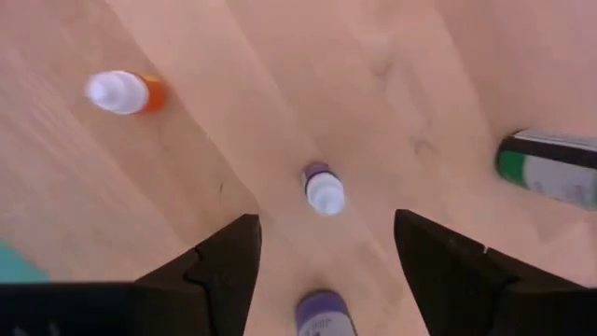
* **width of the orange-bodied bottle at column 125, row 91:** 0.7 inches
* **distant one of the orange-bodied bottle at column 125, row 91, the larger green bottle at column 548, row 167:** the larger green bottle
